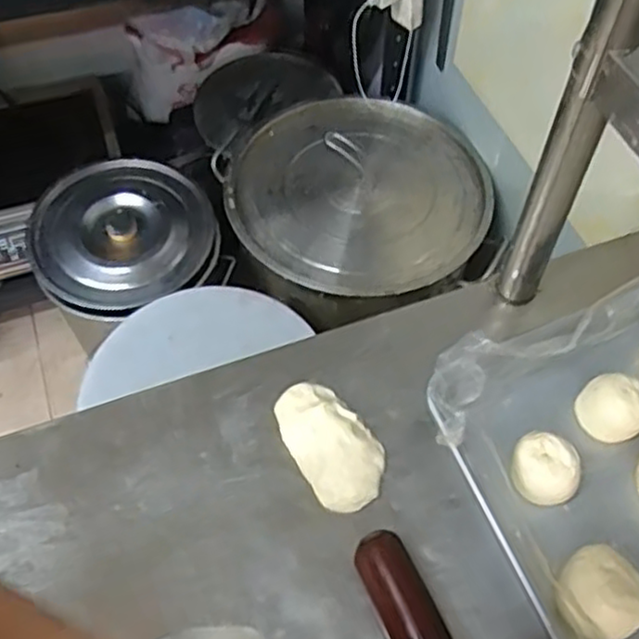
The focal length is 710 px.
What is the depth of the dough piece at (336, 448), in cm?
58.7
